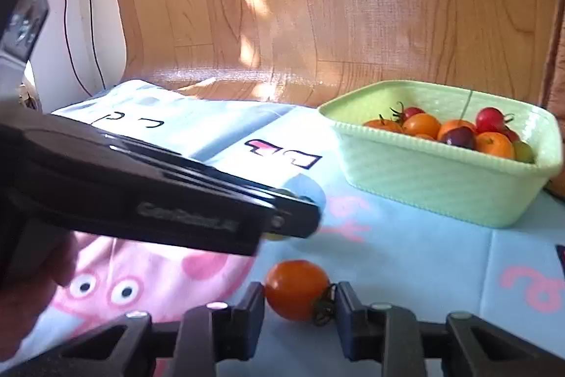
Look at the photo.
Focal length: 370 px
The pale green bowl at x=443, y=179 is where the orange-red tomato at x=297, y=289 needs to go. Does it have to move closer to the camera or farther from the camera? farther
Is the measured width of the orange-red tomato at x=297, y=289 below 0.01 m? no
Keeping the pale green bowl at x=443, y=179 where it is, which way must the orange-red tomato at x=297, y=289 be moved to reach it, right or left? right
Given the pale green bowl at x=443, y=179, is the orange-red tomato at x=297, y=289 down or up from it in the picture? down
